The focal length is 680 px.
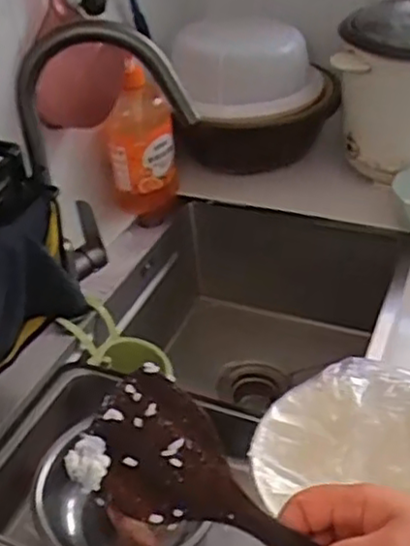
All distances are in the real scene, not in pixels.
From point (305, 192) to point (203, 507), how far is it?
2.671 ft

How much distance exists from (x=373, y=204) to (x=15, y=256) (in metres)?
0.628

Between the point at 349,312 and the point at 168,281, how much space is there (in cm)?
32.2

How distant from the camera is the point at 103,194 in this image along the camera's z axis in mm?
1078

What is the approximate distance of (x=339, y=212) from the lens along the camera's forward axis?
110.0 centimetres

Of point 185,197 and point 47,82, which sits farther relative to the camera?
point 185,197

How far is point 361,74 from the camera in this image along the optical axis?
1.077 m

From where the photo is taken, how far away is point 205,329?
4.139 ft

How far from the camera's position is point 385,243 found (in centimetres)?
106.6

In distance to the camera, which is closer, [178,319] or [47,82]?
[47,82]

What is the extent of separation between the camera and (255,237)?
3.768ft

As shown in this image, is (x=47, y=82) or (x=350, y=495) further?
(x=47, y=82)

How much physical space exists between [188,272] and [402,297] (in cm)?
36.8

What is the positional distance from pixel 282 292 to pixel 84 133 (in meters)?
0.448

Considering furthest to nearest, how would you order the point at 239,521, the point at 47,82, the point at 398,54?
the point at 398,54 > the point at 47,82 > the point at 239,521

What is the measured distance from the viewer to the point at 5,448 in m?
0.792

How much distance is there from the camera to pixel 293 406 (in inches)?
25.55

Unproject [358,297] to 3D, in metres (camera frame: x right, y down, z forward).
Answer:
(0.257, 0.041, 1.144)

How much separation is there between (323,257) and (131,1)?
51.1 centimetres

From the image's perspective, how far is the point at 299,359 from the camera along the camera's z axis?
48.19 inches

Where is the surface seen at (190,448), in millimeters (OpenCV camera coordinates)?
(-8, 98, 381)

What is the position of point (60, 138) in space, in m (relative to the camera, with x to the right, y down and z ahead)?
(-0.212, -0.197, 0.984)

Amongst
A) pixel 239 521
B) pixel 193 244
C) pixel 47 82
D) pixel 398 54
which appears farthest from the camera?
pixel 193 244
